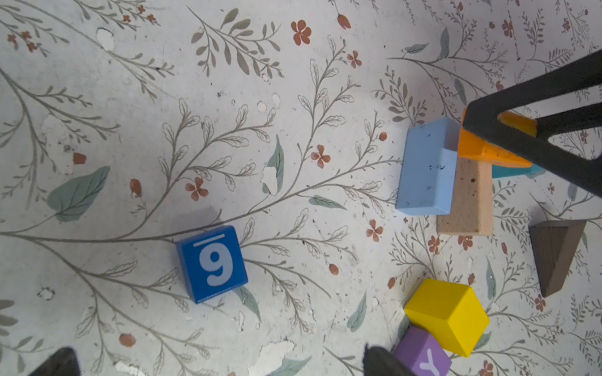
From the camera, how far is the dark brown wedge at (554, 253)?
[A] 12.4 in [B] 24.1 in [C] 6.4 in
A
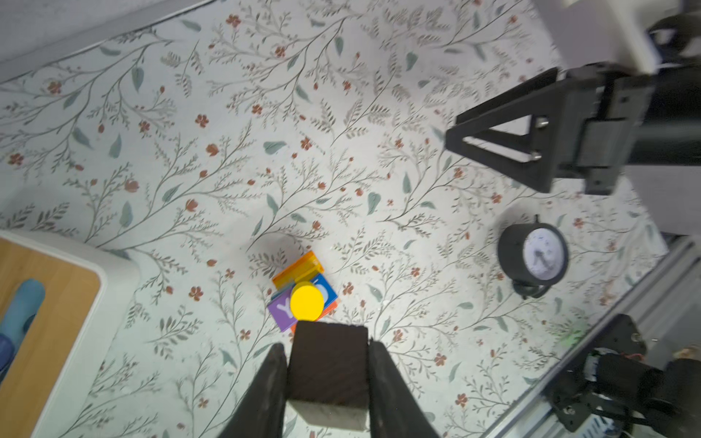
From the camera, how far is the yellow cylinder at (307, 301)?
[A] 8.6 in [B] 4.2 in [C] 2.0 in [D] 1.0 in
A
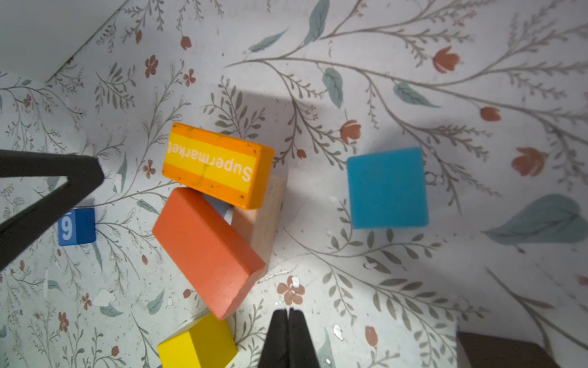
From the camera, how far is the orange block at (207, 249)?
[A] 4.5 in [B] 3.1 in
A
